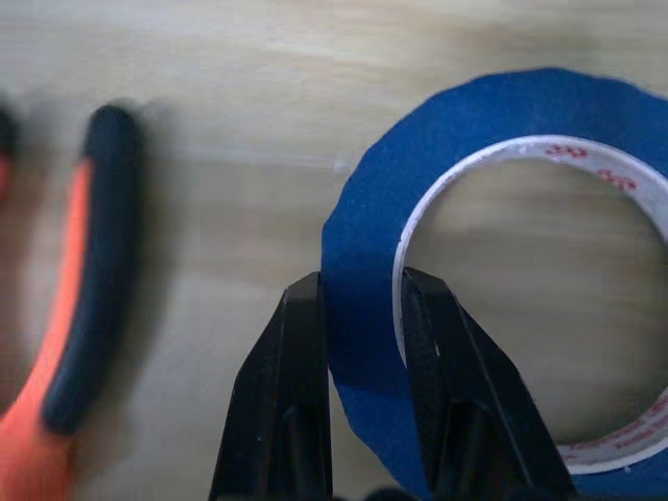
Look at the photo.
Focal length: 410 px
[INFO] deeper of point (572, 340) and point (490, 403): Point (572, 340)
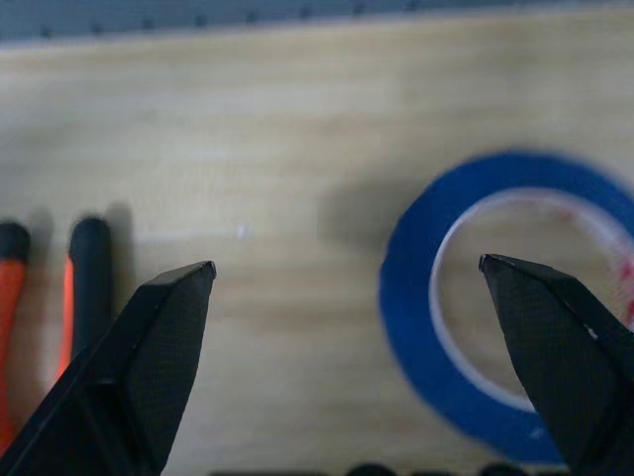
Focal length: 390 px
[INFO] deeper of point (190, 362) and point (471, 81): Point (471, 81)
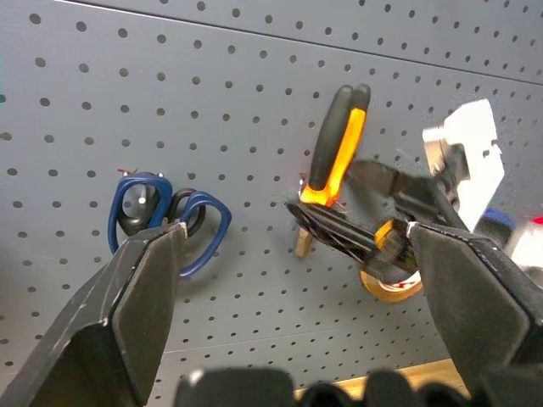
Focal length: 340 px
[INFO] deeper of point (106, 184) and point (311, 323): Point (311, 323)
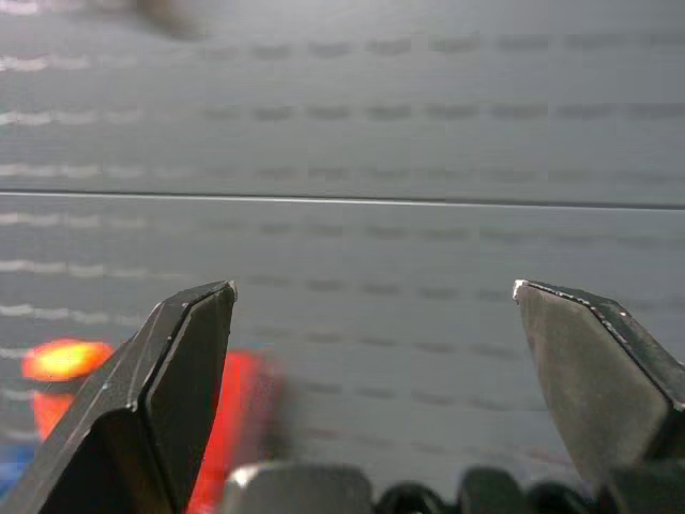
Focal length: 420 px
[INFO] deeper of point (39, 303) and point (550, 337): Point (39, 303)
